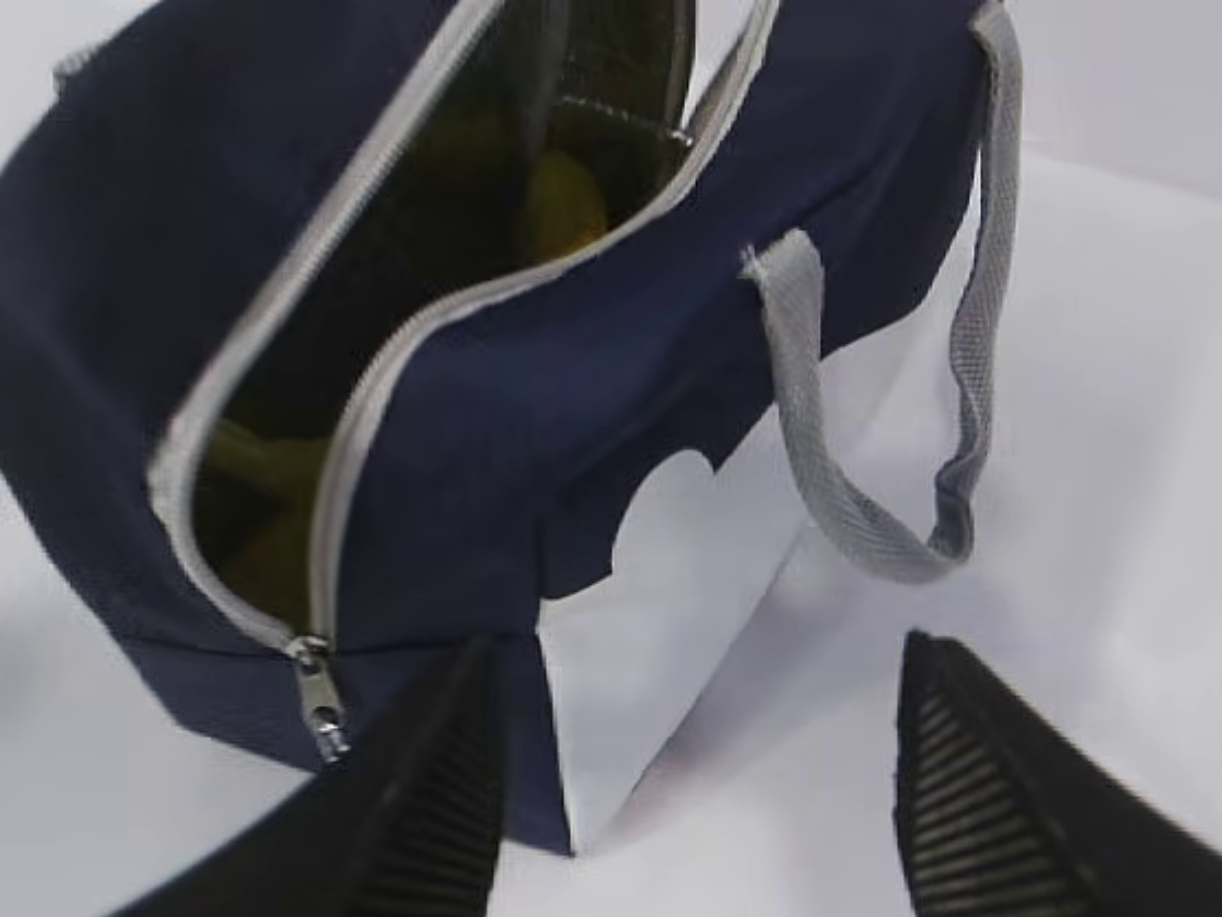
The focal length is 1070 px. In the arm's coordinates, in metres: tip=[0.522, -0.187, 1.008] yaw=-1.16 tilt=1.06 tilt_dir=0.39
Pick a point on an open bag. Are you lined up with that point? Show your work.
Open bag: pixel (571, 415)
Spot straight below the gripper: below the picture
Gap right in the picture ≈ -0.021 m
Gap up in the picture ≈ 0.090 m
Picture right, in the arm's axes = (cos(yaw), sin(yaw)) = (cos(-1.16), sin(-1.16)) = (0.399, -0.917)
Picture up, in the arm's axes = (-sin(yaw), cos(yaw)) = (0.917, 0.399)
Move = gap right * picture right + gap up * picture up = -0.021 * (0.399, -0.917) + 0.090 * (0.917, 0.399) = (0.074, 0.055) m
Goal = tip + move = (0.522, -0.187) + (0.074, 0.055) = (0.596, -0.132) m
Distance to move = sqrt(0.074^2 + 0.055^2) = 0.092 m
Lined up (within 0.02 m)? 0.092 >= 0.02, so no
